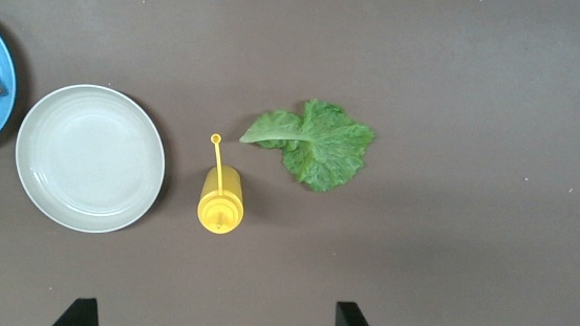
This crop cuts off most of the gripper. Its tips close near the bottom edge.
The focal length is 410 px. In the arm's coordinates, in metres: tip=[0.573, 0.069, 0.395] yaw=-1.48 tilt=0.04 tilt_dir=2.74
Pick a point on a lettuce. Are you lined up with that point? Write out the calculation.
Lettuce: at (323, 143)
Going straight down, the gripper lands at: (242, 162)
Offset right in the picture ≈ 0.107 m
Offset up in the picture ≈ 0.027 m
Picture right, in the arm's axes = (cos(yaw), sin(yaw)) = (cos(-1.48), sin(-1.48)) = (0.091, -0.996)
Picture up, in the arm's axes = (-sin(yaw), cos(yaw)) = (0.996, 0.091)
Move = offset right × picture right + offset up × picture up = 0.107 × (0.091, -0.996) + 0.027 × (0.996, 0.091) = (0.037, -0.104) m
Target = tip + move = (0.573, 0.069) + (0.037, -0.104) = (0.610, -0.035) m
Distance to move = √(0.037² + (-0.104)²) = 0.110 m
Lined up (within 0.02 m)? 0.110 ≥ 0.02, so no
